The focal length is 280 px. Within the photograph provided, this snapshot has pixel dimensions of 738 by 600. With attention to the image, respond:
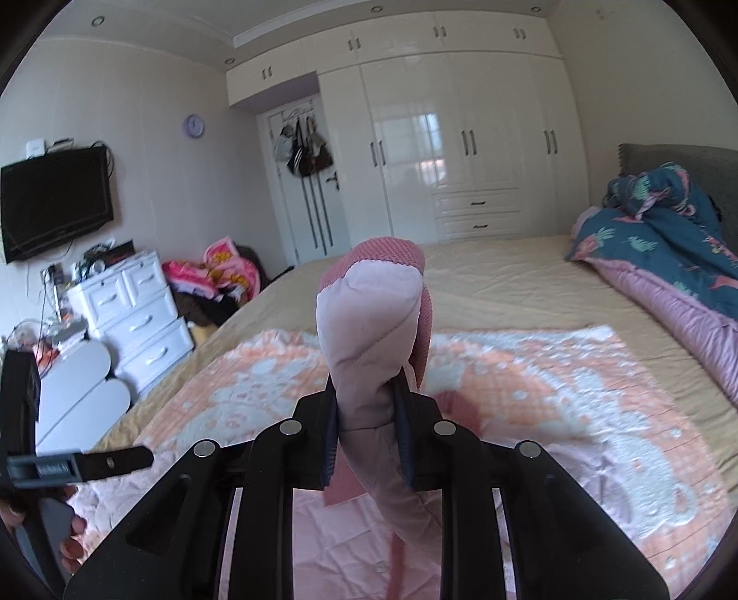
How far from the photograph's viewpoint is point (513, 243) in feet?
4.352

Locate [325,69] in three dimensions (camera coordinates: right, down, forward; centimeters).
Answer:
(-38.2, -213.9, 190.7)

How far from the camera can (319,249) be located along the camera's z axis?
10.652 ft

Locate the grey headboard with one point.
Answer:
[683,162]

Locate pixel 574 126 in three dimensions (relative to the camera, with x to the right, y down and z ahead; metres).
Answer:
(1.900, -1.623, 1.676)

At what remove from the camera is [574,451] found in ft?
0.821

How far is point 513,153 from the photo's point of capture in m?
1.962

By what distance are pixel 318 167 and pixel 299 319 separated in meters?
2.417

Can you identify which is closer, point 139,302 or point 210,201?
point 139,302

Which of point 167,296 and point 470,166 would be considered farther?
point 470,166

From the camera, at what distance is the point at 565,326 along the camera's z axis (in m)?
0.567

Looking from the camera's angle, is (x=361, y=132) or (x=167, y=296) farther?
(x=361, y=132)

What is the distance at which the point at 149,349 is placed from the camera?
1.128 meters

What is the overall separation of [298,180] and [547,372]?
123.83 inches

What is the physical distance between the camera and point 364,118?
209.2 cm

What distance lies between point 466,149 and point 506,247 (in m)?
1.288

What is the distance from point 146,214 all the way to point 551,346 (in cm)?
223.0

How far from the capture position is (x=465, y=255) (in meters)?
1.260
